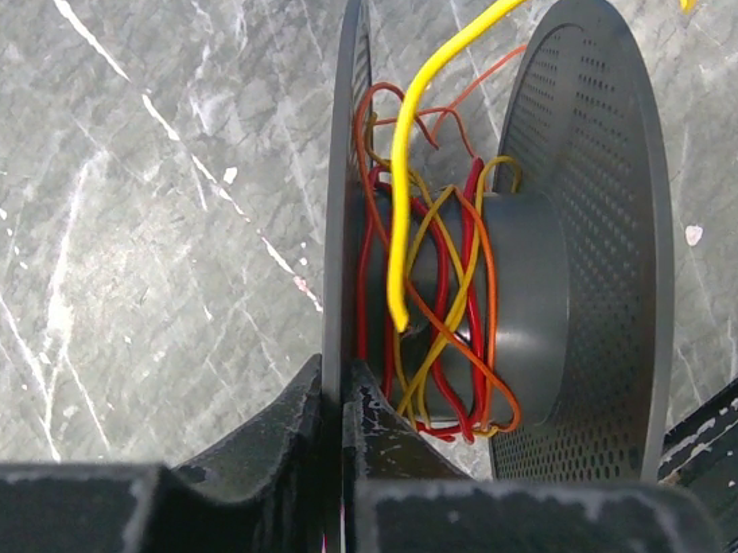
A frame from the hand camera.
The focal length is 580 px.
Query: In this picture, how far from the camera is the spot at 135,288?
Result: 0.31 m
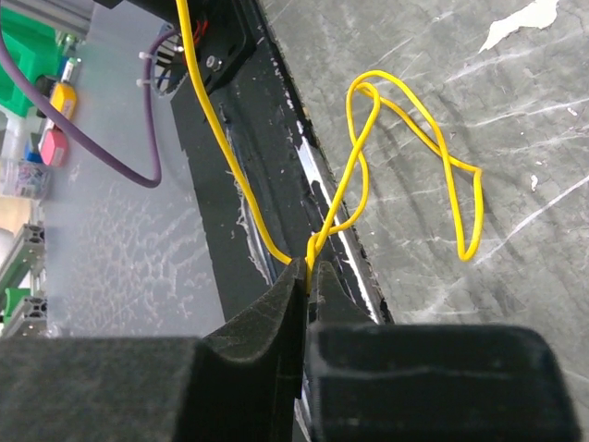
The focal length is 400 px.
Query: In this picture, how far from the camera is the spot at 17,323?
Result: 0.59 m
